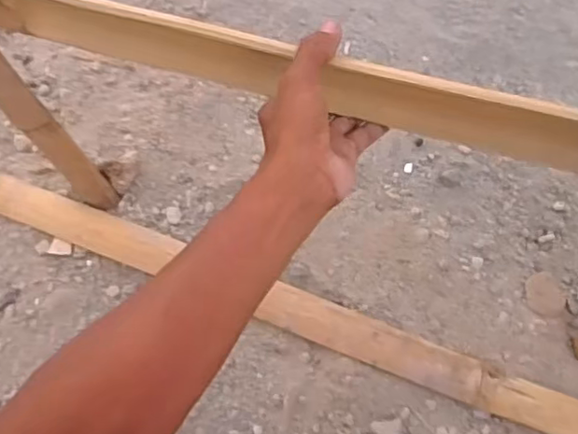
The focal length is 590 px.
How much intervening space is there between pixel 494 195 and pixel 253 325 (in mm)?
336

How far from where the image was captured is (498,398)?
60.7cm

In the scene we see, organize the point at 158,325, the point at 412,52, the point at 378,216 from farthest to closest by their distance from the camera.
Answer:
the point at 412,52 → the point at 378,216 → the point at 158,325

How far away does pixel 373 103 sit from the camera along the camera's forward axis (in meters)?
0.477

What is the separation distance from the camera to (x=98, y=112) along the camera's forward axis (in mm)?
852

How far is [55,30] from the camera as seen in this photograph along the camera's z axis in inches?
21.62

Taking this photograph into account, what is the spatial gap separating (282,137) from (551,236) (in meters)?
0.444

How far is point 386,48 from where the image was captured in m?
0.845

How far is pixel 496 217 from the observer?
71.1cm

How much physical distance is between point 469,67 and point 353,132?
0.423 m

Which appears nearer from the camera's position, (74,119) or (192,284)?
(192,284)

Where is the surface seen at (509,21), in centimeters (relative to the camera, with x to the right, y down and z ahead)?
(31.8, -28.1, 85.2)

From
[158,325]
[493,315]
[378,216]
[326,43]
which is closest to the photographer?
[158,325]

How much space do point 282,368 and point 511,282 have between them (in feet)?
0.938

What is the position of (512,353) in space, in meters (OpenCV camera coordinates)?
(0.251, 0.153, 0.638)

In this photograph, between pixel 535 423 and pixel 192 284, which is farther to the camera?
pixel 535 423

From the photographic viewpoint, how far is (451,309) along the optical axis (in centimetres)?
66.7

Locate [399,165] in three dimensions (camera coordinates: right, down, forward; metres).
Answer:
(0.141, -0.065, 0.756)

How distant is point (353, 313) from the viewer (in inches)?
25.88

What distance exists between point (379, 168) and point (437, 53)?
0.201m

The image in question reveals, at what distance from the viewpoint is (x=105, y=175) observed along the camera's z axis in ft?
2.548

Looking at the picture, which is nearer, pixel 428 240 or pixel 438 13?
pixel 428 240

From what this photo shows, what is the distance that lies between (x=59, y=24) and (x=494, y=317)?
52.4 cm
